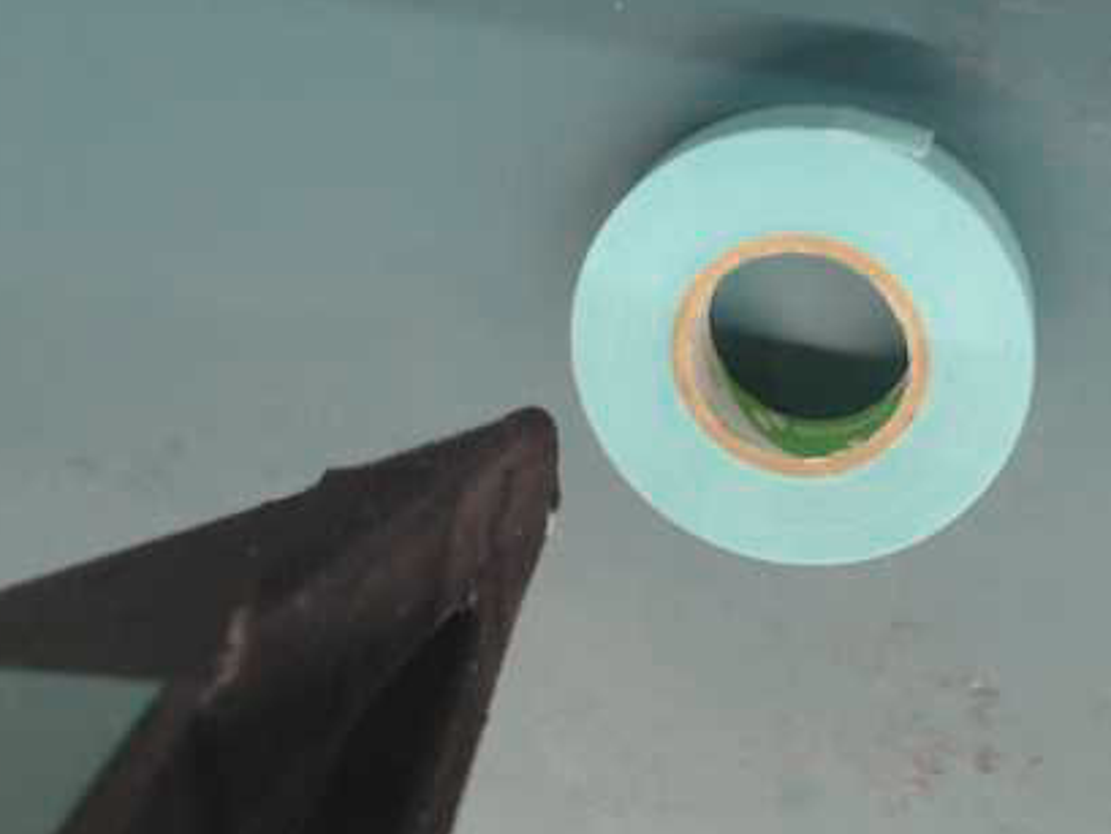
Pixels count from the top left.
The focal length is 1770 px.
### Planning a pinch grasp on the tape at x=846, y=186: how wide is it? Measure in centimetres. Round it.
5cm

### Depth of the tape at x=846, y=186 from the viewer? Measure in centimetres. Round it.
19cm

